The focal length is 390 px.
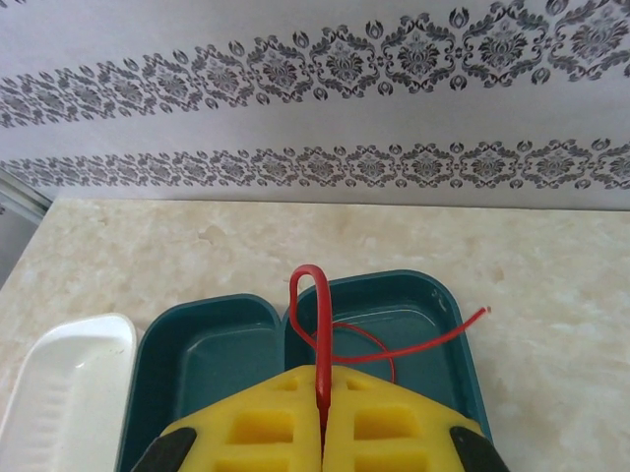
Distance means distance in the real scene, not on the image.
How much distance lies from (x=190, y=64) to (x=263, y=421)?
14.30 inches

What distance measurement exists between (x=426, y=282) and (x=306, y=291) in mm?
114

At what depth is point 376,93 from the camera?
34.0 cm

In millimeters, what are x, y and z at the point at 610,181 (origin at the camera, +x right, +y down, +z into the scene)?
(283, -56, 367)

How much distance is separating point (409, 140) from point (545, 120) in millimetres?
117

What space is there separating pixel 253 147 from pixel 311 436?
415 mm

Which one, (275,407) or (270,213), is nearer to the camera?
(275,407)

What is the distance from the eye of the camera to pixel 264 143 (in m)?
0.435

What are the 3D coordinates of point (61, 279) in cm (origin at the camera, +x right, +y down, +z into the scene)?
(-39.2, 6.1, 59.3)

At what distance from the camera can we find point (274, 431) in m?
0.072

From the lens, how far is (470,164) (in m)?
0.392

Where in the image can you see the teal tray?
[451, 295]

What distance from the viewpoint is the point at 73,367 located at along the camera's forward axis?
1.604 feet

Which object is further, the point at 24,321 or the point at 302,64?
the point at 24,321

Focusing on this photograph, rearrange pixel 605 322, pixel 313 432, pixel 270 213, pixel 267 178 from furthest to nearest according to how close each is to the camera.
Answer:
1. pixel 270 213
2. pixel 267 178
3. pixel 605 322
4. pixel 313 432

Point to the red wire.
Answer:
[307,295]

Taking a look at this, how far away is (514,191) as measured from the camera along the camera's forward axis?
410mm

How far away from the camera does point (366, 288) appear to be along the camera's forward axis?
0.385 meters

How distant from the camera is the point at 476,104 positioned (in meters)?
0.326
